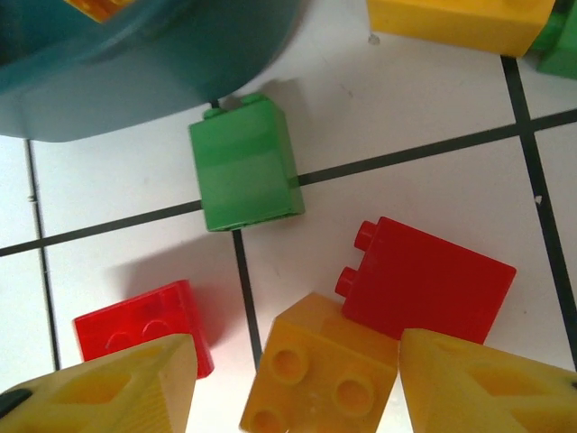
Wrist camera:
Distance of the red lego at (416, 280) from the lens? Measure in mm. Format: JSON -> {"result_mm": 101}
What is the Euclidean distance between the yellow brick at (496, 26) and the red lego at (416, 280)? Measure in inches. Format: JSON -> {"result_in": 3}
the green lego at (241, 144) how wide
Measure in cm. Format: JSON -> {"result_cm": 3}
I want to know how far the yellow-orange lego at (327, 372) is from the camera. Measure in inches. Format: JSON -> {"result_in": 3}
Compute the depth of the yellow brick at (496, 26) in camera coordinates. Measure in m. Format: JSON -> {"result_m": 0.10}
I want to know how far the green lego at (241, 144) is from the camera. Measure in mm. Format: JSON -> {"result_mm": 118}
